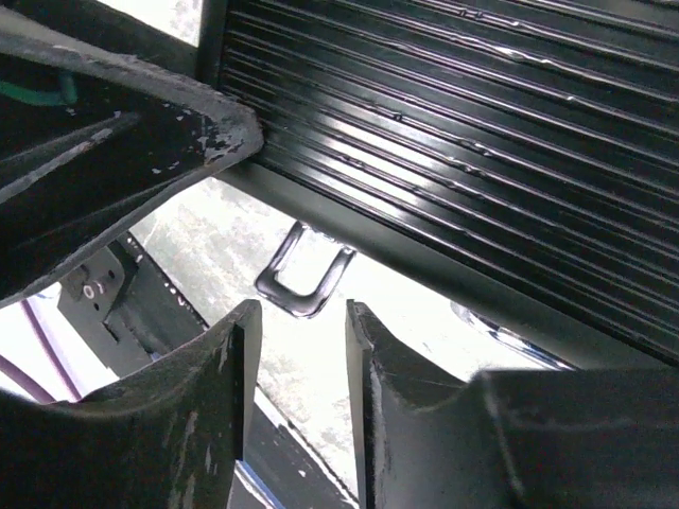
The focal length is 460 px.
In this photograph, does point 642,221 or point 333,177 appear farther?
point 333,177

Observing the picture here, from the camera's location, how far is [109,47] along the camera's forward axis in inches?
4.83

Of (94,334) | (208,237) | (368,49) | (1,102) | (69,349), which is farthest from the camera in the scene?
(69,349)

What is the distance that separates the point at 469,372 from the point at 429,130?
124 mm

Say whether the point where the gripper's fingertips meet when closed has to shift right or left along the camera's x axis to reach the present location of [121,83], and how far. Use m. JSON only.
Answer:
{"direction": "left", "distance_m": 0.035}

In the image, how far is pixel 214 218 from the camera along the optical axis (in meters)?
0.24

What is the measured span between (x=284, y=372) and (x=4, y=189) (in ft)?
0.61

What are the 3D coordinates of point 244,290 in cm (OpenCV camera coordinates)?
(-5.2, 1.9, 25.0)

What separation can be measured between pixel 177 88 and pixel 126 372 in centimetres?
28.9

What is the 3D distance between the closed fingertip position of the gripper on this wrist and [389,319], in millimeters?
70

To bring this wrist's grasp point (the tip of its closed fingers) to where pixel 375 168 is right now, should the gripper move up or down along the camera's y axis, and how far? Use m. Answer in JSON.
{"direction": "up", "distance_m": 0.040}

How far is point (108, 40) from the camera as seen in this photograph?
0.401ft

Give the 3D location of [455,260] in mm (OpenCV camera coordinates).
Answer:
(29, 1, 116)

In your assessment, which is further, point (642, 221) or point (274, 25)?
point (274, 25)

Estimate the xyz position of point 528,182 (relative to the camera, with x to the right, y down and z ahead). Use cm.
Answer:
(4.1, -1.6, 10.2)

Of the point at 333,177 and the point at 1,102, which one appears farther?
the point at 333,177

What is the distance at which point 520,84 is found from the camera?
0.10 meters

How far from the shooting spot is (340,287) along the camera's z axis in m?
0.22

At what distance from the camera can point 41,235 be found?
10.9cm

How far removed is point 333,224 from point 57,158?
0.225 ft

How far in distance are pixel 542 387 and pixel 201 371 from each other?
6.5 cm

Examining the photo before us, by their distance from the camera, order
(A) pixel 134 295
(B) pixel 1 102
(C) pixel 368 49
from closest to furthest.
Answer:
(B) pixel 1 102 → (C) pixel 368 49 → (A) pixel 134 295

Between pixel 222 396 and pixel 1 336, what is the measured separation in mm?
410

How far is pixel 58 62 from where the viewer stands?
0.09 metres

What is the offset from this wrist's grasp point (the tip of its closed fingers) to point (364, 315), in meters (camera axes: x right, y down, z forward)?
(0.018, -0.002, -0.024)

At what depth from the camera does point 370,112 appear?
0.11 metres

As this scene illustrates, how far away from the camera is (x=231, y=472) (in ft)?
0.31
